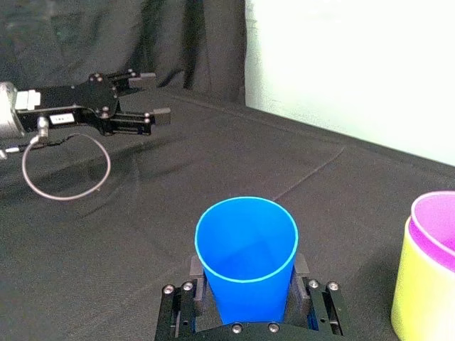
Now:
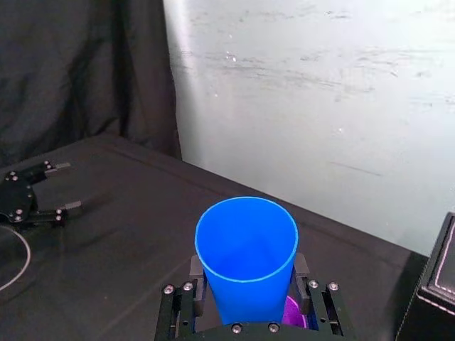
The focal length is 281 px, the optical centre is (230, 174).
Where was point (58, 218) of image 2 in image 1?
[147, 121]
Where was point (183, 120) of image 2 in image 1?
[245, 83]
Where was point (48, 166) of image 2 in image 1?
[132, 74]
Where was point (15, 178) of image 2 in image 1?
[99, 79]
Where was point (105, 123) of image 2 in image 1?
[170, 74]
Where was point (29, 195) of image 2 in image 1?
[115, 96]
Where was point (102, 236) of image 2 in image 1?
[179, 166]
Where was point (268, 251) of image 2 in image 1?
moved
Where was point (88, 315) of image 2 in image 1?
[176, 235]
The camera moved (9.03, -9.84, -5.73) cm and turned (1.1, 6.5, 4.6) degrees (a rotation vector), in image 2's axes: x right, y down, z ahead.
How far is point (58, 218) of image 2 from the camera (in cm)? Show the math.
Match in image 1: (147, 121)
Lens distortion: small
Without the rotation = (147, 121) rotated by (-1.1, -6.5, -4.6) degrees = (107, 133)
Shift in y = 133 - 218 = -85 px
Pixels from centre = 133 - 174 = -41 px
Depth = (focal length * move down - pixels from centre * move ahead) / shift = (281 * (-9.84) - (-41) * (-5.73)) / (-85) = (-2765.04 - 234.93) / (-85) = -2999.97 / (-85) = 35.3 cm
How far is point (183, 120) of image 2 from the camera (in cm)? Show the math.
Match in image 1: (245, 83)
Lens distortion: small
Without the rotation = (245, 83) rotated by (-1.1, -6.5, -4.6) degrees = (206, 89)
Shift in y = 89 - 120 = -31 px
Pixels from centre = 89 - 174 = -85 px
Depth = (focal length * move down - pixels from centre * move ahead) / shift = (281 * (-9.84) - (-85) * (-5.73)) / (-31) = (-2765.04 - 487.05) / (-31) = -3252.09 / (-31) = 104.9 cm
